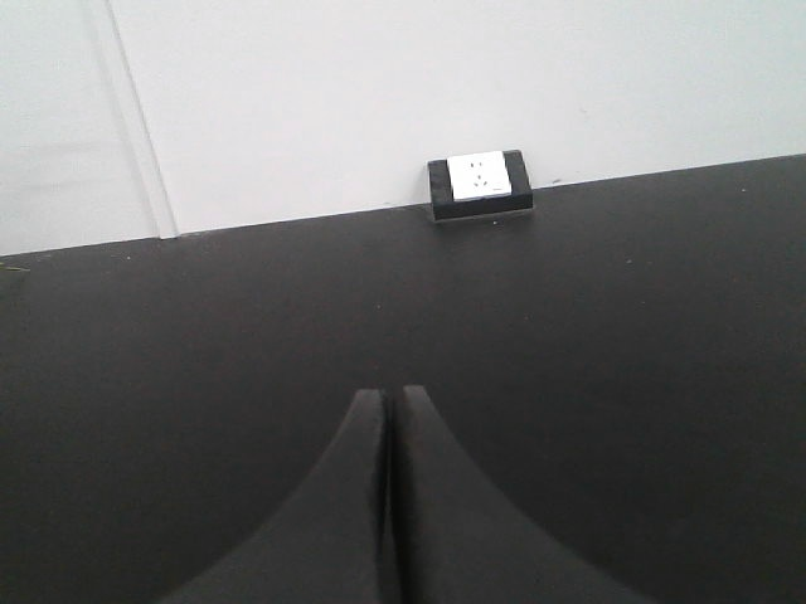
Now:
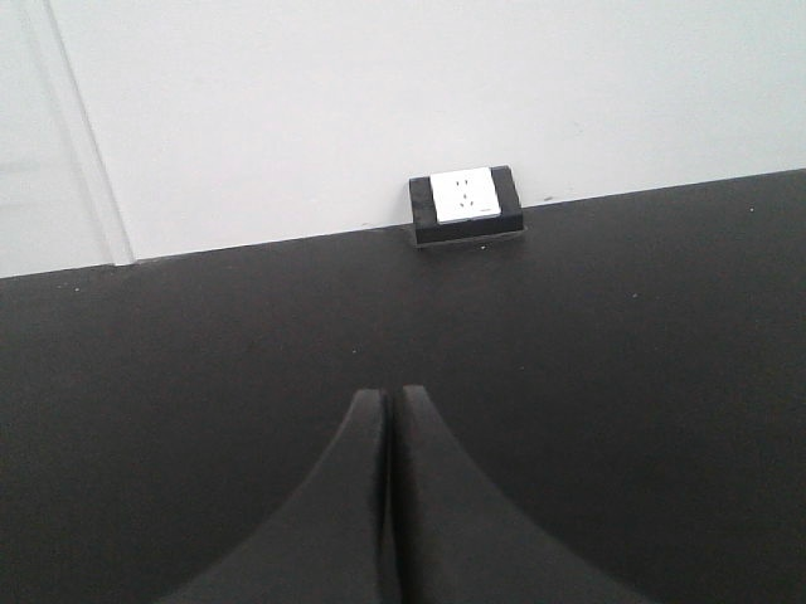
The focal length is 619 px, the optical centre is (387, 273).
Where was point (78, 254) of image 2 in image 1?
[128, 228]
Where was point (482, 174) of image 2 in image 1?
[495, 157]
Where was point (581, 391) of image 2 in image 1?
[574, 342]
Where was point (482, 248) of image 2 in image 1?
[495, 224]
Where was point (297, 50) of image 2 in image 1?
[328, 43]
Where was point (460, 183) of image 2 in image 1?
[474, 165]
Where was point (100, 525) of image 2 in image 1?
[167, 441]
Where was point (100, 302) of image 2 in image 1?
[150, 270]
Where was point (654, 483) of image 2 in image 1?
[629, 411]
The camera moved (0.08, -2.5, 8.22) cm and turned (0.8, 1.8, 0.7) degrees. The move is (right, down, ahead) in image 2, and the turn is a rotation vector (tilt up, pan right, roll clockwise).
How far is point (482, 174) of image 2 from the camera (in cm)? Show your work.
In image 1: (495, 157)
Lens distortion: small
Corrected for the turn = (495, 157) rotated by (-0.8, -1.8, -0.7) degrees = (473, 165)
Parallax in x = 473 - 482 = -9 px, too small to triangulate
Depth by eye ≈ 87.1 cm
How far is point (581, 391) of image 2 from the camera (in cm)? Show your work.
In image 1: (574, 342)
Lens distortion: small
Corrected for the turn = (574, 342) rotated by (-0.8, -1.8, -0.7) degrees = (554, 348)
Parallax in y = 348 - 391 = -43 px
Pixels from centre = 348 - 273 = 75 px
Depth = (focal length * move down - pixels from centre * move ahead) / parallax = (619 * (-2.5) - 75 * 8.22) / (-43) = (-1547.5 - 616.5) / (-43) = -2164 / (-43) = 50.3 cm
